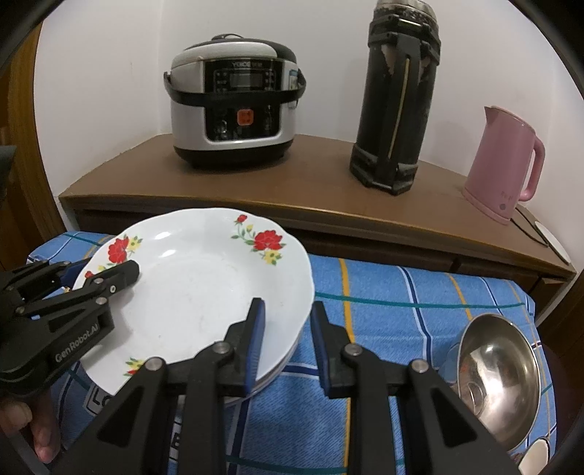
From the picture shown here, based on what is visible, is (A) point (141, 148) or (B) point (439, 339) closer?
(B) point (439, 339)

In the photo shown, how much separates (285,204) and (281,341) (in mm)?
170

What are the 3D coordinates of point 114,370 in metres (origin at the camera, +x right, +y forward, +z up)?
(-0.097, 0.085, -0.068)

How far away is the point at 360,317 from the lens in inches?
7.56

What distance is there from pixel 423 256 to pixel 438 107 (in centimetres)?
49.5

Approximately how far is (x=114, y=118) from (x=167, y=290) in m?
0.524

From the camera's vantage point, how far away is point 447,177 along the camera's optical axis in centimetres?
45.3

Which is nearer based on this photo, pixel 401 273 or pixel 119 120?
pixel 401 273

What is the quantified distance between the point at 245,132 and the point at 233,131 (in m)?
0.017

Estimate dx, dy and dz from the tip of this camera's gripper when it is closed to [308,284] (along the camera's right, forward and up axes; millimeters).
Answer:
(13, 3, 16)

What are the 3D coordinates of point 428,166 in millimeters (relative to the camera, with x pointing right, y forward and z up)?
(393, 492, 229)

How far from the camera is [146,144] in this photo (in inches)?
18.82

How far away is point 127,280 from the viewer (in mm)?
139

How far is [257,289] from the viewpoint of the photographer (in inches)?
6.22

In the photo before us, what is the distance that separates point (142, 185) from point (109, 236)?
91 mm

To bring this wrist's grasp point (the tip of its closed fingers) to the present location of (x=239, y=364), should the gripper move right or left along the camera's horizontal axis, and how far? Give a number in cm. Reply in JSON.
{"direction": "left", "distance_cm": 1.7}

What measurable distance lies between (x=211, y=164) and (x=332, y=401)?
324 mm

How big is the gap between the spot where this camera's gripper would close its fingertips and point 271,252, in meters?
0.055

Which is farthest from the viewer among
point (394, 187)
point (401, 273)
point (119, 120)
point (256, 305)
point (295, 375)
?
point (119, 120)

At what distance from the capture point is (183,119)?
0.253 m

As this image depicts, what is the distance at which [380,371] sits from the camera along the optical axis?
0.204ft

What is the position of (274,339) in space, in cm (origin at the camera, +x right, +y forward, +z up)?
(-0.6, 11.0, -4.7)

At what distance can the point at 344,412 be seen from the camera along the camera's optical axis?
12.8cm

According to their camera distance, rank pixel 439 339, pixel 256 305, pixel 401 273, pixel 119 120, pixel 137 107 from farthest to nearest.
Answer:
pixel 137 107
pixel 119 120
pixel 401 273
pixel 439 339
pixel 256 305

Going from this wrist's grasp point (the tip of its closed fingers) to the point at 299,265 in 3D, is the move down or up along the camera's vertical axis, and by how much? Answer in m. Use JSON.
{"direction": "up", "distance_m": 0.026}

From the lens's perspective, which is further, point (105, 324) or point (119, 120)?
point (119, 120)

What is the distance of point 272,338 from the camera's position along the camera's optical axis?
111 millimetres
